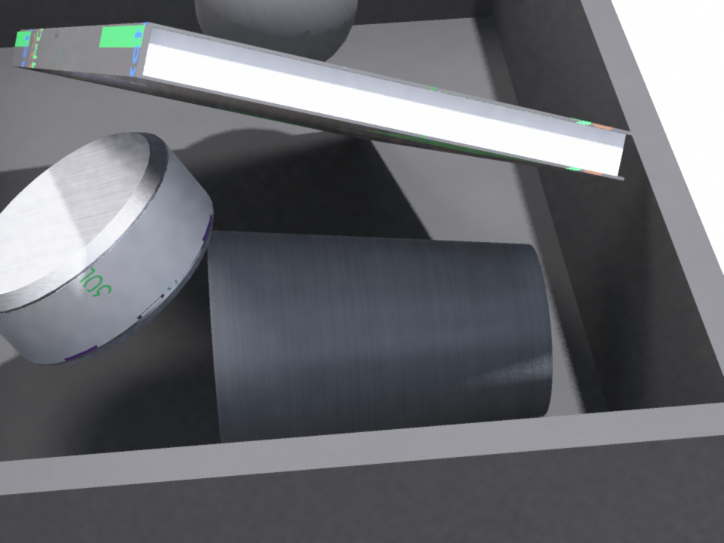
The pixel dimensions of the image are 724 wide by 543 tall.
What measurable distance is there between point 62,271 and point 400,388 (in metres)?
0.117

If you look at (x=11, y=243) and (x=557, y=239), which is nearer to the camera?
(x=11, y=243)

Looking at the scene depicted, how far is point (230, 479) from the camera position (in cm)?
39.7

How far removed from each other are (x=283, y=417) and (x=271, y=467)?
99 mm

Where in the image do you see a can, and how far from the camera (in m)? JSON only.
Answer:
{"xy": [99, 247], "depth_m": 0.478}

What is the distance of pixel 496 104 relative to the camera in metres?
0.460

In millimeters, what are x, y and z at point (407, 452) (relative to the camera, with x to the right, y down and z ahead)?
(12, 48, 402)

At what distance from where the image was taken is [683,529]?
43.1 centimetres

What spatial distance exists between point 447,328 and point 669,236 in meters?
0.081

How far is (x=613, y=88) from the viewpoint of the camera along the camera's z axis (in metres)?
0.524

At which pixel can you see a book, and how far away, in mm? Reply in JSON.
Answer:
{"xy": [317, 95], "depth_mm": 441}

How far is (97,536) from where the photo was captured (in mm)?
408

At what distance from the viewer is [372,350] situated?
1.632 ft

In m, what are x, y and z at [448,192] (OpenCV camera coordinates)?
(0.038, -0.035, 0.666)

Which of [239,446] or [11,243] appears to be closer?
[239,446]

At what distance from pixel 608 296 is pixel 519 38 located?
18.5 centimetres

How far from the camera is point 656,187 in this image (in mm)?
482

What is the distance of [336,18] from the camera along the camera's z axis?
600 mm

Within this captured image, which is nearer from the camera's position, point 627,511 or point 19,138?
point 627,511
